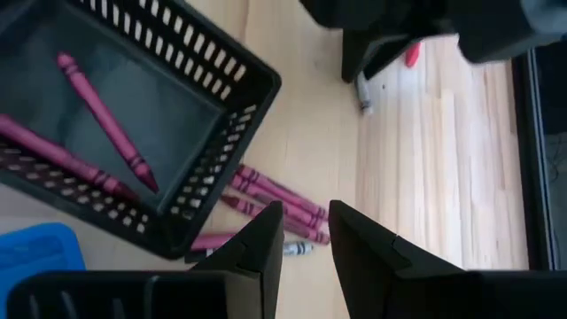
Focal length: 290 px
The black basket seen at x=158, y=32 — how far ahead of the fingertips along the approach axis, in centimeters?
about 8.5 cm

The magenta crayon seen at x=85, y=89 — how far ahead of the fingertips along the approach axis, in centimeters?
about 7.0 cm

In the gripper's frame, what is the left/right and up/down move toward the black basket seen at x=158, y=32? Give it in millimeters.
left by 83 mm, up by 68 mm

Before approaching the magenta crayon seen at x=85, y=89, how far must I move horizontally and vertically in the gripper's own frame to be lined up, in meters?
left by 0.124 m, up by 0.037 m

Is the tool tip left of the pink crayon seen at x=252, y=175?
no

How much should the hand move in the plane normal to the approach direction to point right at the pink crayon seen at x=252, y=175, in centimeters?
left by 3.2 cm, down by 2.4 cm

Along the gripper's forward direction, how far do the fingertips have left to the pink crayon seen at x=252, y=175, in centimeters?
about 8.8 cm

